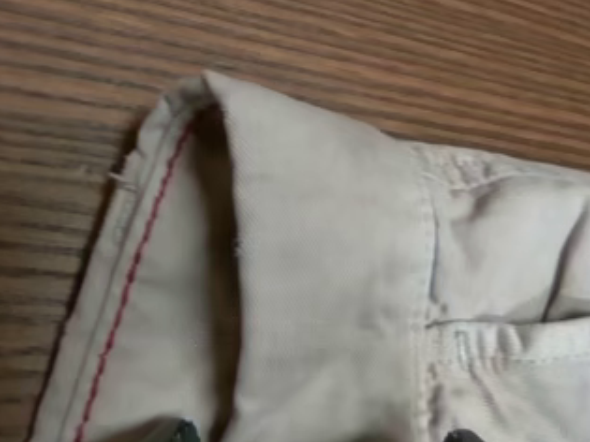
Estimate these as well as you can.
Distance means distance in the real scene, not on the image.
The distance from the point at <411, 137> to the point at <23, 51> is 8 centimetres.
The point at <353, 324> appears at a camera distance of 12 centimetres.
Looking through the camera, the point at <190, 414> is about 11 centimetres away.
